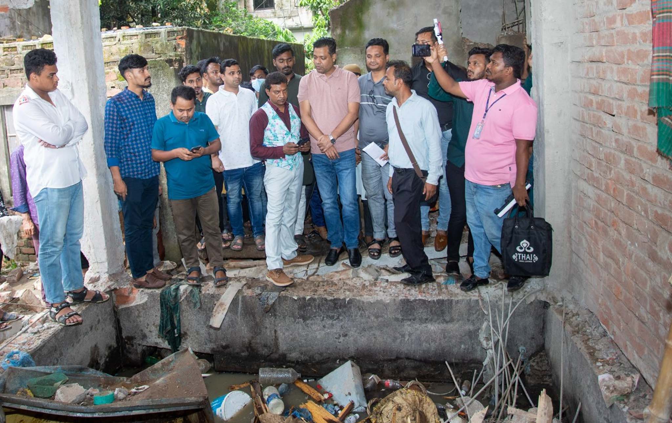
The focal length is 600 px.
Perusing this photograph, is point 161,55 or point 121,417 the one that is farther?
point 161,55

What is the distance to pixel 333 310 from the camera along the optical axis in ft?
17.5

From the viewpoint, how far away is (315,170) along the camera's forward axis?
571cm

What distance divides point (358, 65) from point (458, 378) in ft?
16.8

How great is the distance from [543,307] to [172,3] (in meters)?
11.9

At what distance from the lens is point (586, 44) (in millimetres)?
4180

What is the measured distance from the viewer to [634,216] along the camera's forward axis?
11.6 feet

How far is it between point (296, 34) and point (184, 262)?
16770 mm

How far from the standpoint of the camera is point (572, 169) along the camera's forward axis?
4672 millimetres

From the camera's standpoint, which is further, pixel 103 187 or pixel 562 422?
pixel 103 187

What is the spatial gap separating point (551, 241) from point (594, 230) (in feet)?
1.24

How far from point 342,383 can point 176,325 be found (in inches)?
66.3

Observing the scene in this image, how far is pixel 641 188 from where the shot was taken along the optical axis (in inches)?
134

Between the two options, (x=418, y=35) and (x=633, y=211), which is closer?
(x=633, y=211)

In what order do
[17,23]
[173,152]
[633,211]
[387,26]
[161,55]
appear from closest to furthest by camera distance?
1. [633,211]
2. [173,152]
3. [161,55]
4. [387,26]
5. [17,23]

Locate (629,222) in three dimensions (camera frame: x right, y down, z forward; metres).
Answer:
(1.77, 0.07, 3.62)

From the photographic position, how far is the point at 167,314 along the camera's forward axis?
557 centimetres

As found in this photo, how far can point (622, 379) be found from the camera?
359 centimetres

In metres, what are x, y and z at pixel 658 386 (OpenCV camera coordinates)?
(1.02, 0.55, 1.89)

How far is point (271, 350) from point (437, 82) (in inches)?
112

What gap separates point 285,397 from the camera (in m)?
5.20

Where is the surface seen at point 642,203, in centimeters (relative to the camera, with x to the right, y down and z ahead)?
(175, -4, 341)

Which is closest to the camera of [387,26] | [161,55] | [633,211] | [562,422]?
[633,211]
